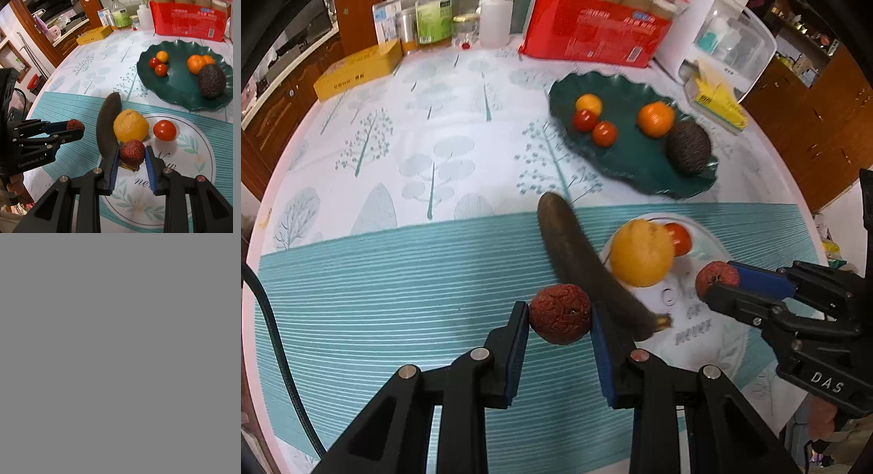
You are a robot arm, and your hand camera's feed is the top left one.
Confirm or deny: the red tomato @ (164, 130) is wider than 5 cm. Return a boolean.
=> False
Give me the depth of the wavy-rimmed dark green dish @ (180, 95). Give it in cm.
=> 20.1 cm
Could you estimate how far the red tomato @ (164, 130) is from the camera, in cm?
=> 16.3 cm
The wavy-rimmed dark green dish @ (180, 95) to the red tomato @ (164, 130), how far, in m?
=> 0.085 m
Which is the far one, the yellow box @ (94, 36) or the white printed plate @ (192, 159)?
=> The yellow box
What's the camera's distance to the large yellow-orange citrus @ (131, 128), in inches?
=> 6.0 in
